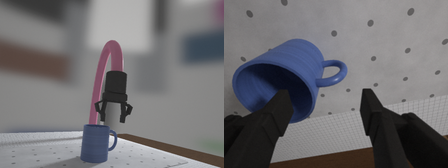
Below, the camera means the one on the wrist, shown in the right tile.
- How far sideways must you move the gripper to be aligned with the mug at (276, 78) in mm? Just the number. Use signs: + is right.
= -87
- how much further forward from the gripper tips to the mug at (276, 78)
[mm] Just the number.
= 82
